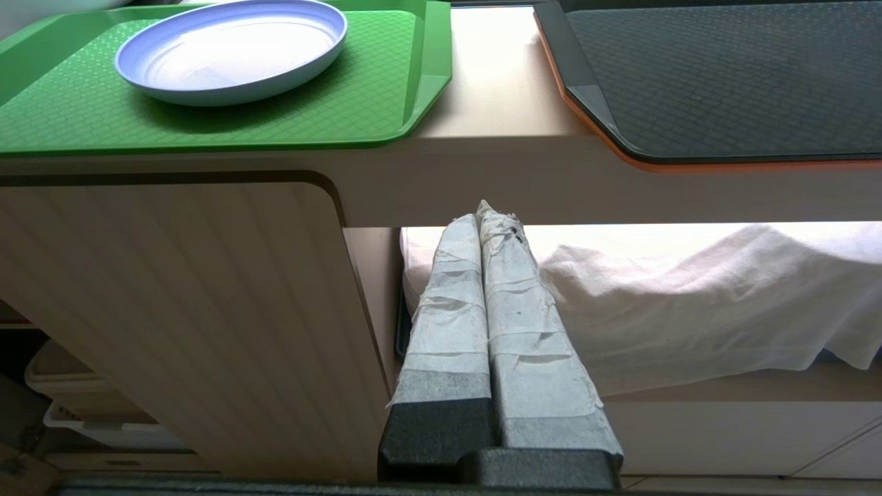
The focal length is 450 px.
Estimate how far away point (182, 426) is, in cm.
75.0
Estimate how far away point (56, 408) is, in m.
0.860
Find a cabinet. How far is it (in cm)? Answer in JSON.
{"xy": [171, 311], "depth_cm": 49.4}
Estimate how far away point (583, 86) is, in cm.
30.2
